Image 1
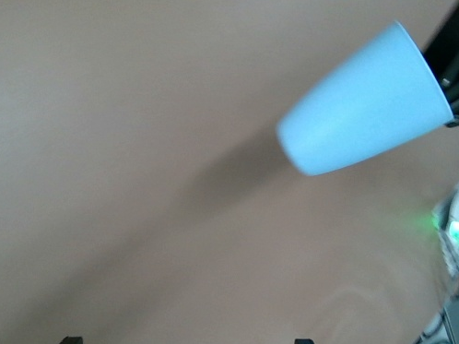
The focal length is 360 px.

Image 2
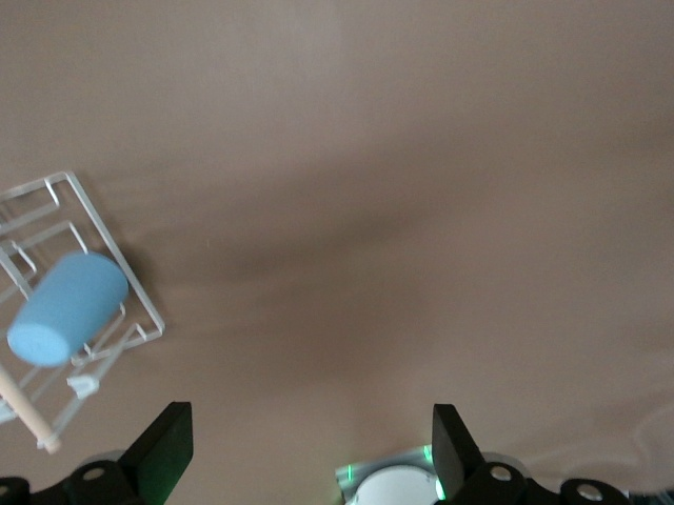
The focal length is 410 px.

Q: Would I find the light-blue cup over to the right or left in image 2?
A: left
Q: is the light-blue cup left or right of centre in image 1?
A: right
